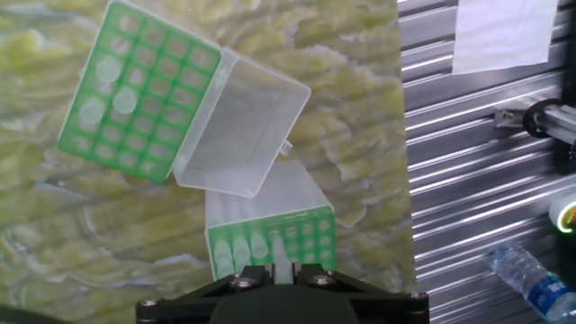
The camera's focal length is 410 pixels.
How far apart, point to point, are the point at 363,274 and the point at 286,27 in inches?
15.1

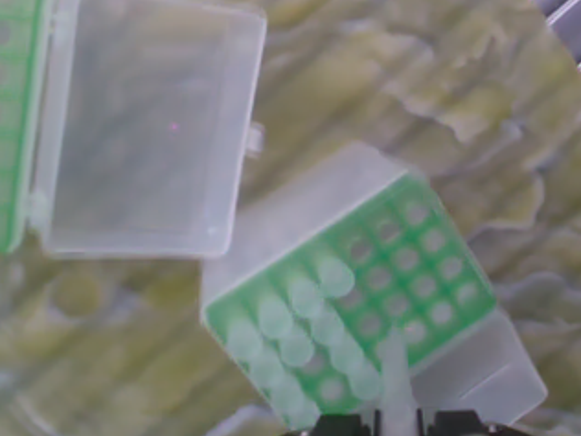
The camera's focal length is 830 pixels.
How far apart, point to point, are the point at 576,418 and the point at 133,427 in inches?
12.3

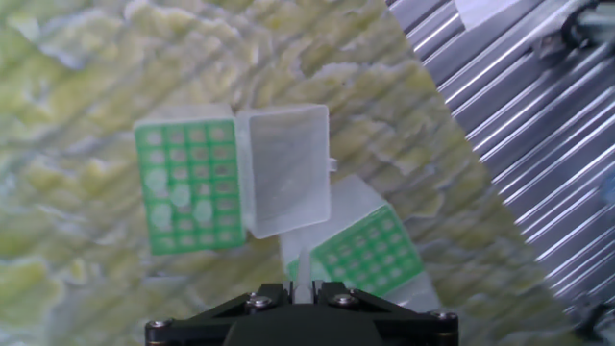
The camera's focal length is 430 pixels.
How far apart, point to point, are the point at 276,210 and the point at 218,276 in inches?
4.6

